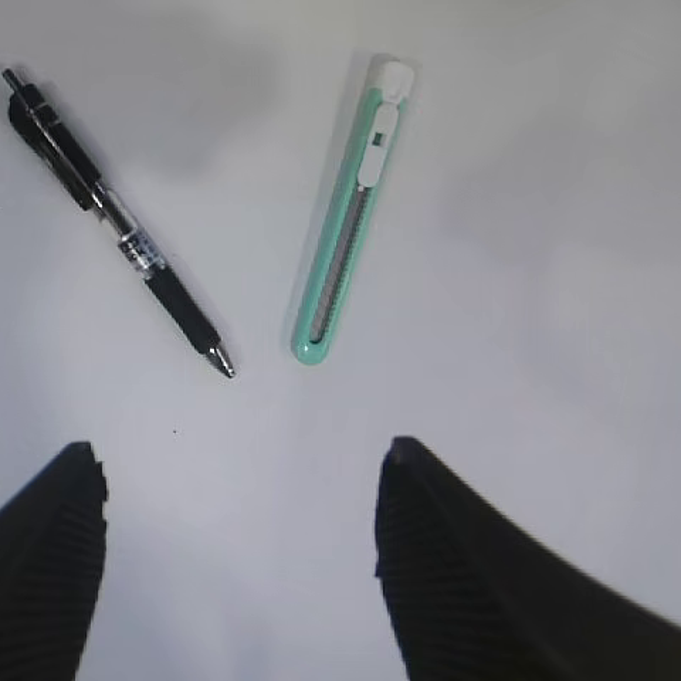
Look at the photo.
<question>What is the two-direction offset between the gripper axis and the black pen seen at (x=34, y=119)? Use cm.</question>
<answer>left by 7 centimeters, up by 3 centimeters</answer>
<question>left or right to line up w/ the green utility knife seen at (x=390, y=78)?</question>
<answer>right</answer>
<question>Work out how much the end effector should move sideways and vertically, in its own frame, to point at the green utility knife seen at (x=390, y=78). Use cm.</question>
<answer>right by 7 centimeters, up by 4 centimeters</answer>
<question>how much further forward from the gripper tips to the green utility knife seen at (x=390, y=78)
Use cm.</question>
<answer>19 centimeters</answer>
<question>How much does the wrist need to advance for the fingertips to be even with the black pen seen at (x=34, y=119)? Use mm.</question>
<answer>170 millimeters</answer>
